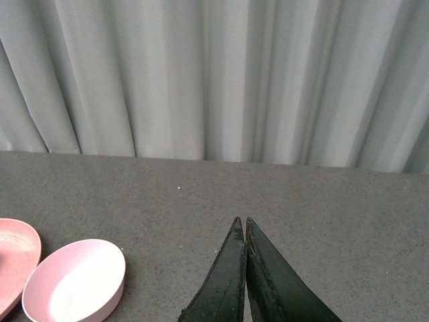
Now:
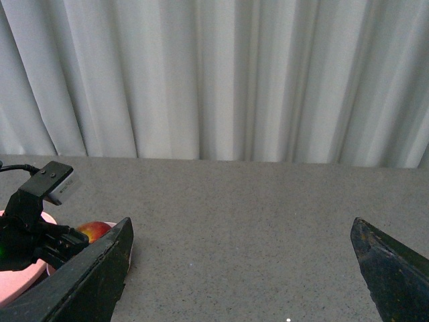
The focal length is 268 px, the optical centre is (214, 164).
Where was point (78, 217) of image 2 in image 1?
[67, 227]
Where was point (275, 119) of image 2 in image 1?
[289, 117]
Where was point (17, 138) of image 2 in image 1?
[3, 133]
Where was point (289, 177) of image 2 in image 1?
[305, 183]
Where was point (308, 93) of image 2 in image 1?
[327, 89]
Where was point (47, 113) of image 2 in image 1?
[36, 107]
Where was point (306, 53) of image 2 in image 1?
[329, 43]
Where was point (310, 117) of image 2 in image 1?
[328, 115]
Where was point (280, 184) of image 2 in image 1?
[294, 191]
